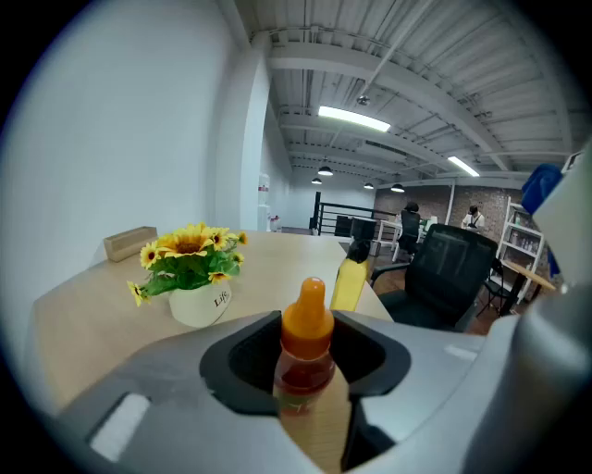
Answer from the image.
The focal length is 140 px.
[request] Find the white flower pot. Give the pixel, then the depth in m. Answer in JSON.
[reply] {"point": [196, 305], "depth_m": 0.18}
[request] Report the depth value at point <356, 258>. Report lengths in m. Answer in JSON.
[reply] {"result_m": 0.18}
